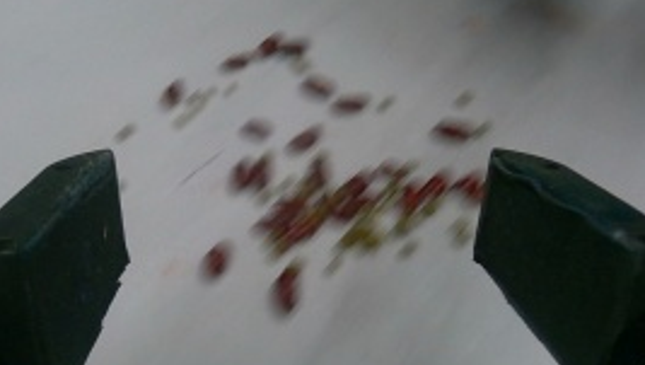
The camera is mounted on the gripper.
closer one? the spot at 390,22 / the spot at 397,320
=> The spot at 397,320 is nearer the lens.
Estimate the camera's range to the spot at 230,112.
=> Somewhere near 25.6 centimeters.
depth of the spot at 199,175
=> Estimated at 22.9 centimeters.
